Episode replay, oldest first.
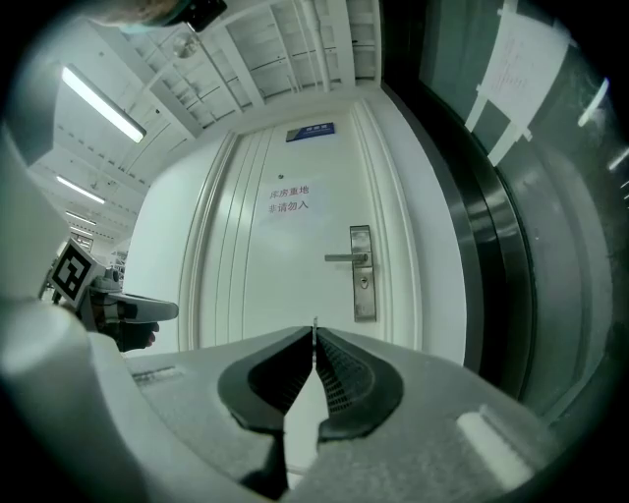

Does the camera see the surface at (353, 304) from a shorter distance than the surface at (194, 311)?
yes
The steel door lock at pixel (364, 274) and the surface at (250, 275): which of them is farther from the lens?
surface at (250, 275)
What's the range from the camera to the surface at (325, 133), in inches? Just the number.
27.5
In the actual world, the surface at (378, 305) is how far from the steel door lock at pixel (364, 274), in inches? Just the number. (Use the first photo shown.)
4.4
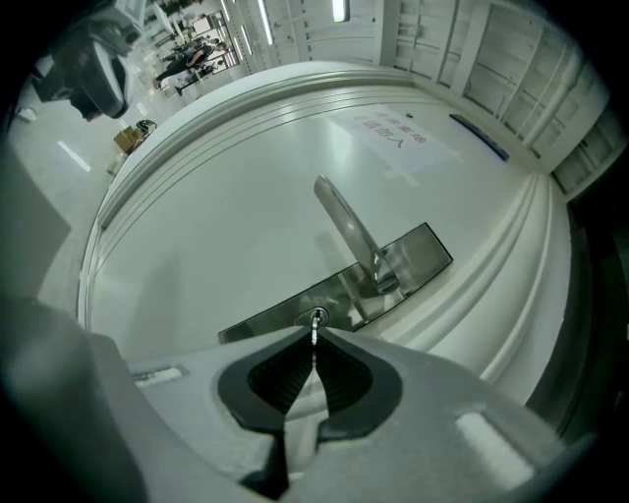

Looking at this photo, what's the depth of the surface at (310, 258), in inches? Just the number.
7.6
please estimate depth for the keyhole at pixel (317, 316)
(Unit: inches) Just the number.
6.3
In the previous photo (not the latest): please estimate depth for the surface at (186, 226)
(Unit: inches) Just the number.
28.0
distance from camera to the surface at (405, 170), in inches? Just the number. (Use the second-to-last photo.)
19.6
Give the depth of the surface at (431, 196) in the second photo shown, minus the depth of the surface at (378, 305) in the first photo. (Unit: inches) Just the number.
-8.7
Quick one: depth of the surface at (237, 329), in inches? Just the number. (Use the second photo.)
6.5
